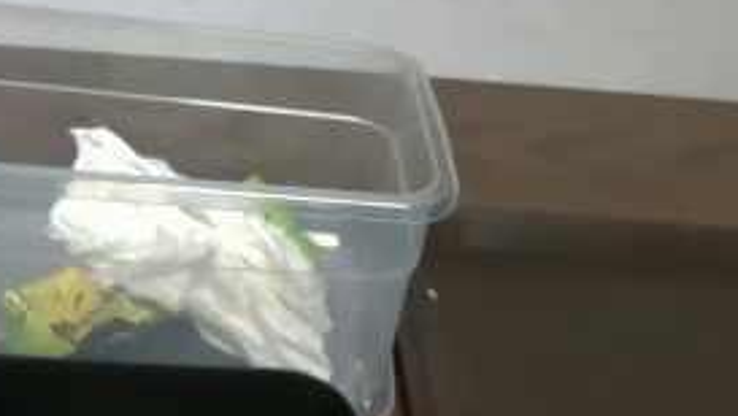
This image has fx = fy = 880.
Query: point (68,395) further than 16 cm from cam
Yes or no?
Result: yes
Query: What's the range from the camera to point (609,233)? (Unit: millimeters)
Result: 470 mm
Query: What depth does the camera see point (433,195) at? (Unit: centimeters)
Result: 28.2 cm
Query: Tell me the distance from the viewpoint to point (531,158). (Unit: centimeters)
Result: 54.5 cm
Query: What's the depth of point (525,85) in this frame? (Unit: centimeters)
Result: 64.7 cm
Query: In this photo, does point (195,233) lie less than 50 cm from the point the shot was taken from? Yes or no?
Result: yes
